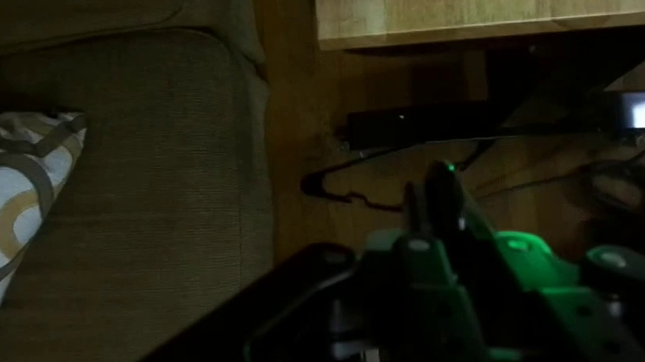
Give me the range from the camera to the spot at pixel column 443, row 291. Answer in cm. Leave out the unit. 10
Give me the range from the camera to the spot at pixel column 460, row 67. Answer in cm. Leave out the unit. 121
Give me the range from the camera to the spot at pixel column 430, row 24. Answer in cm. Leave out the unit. 47
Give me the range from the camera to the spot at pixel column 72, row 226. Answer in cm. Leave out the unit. 76
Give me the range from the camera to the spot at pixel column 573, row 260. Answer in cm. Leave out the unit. 115
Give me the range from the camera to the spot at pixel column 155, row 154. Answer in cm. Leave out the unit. 76
